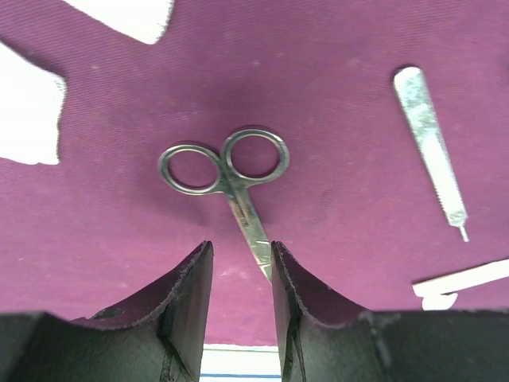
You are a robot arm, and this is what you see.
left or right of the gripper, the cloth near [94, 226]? left
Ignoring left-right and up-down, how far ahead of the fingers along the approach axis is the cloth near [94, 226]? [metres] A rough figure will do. 0.01
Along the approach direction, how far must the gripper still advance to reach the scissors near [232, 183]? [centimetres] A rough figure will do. 1
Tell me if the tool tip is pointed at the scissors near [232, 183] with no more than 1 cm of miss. No.
